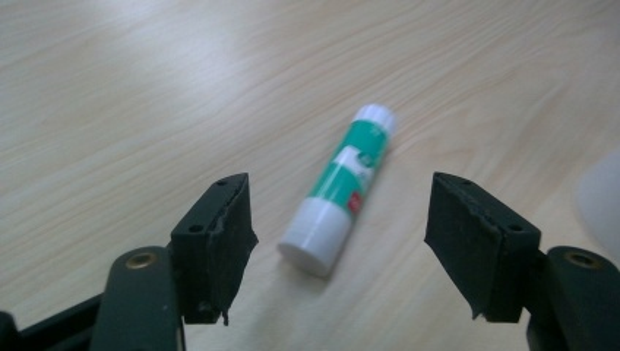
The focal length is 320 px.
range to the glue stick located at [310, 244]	13 centimetres
